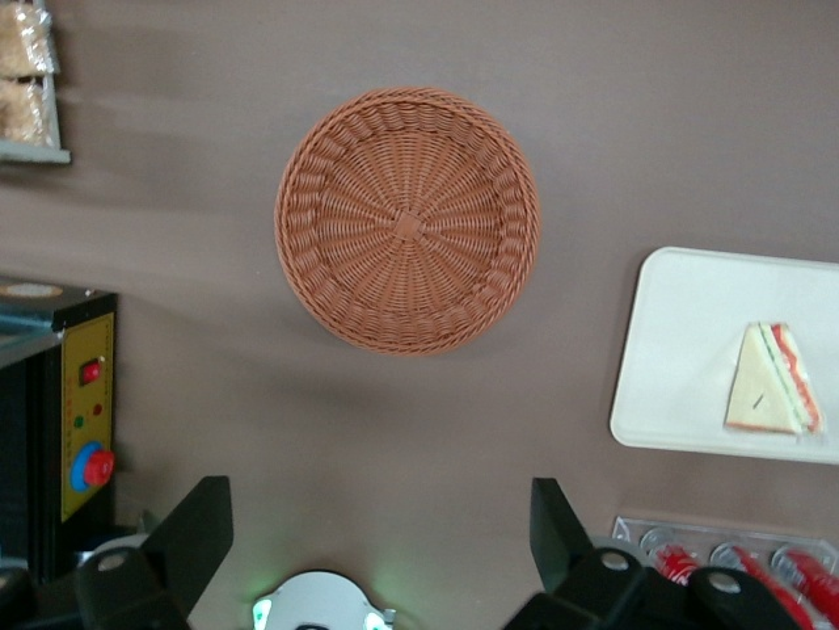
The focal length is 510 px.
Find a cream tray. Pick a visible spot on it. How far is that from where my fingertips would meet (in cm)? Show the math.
Where the fingertips would meet: at (385, 484), depth ≈ 16.3 cm
Cream tray: at (682, 341), depth ≈ 65.4 cm
Forward = object depth - fingertip depth = 65.4 - 16.3 = 49.1 cm
Right of the fingertips ≈ 34.7 cm
Down from the fingertips ≈ -2.7 cm
Total distance = √(forward² + right² + down²) = √(49.1² + 34.7² + (-2.7)²) = 60.2 cm
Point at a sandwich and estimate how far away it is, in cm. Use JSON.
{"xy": [774, 398], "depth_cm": 60.3}
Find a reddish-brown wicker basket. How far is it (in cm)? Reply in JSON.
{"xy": [408, 221], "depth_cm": 60.0}
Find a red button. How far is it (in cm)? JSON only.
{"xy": [91, 373], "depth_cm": 59.1}
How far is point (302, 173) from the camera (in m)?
0.556
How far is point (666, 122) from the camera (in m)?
0.593
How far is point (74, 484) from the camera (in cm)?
59.1
